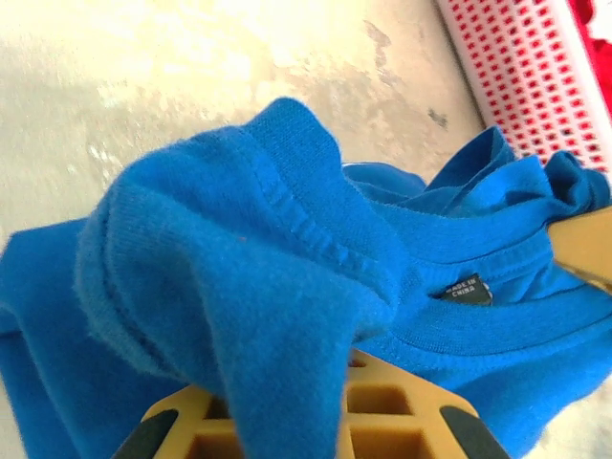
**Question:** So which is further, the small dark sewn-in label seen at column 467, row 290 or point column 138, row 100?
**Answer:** point column 138, row 100

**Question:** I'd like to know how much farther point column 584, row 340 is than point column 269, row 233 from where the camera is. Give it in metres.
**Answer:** 0.070

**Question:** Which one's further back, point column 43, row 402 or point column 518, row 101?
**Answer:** point column 518, row 101

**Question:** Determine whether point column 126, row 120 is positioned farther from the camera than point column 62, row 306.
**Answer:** yep

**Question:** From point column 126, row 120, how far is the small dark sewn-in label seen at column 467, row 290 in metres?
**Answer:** 0.153

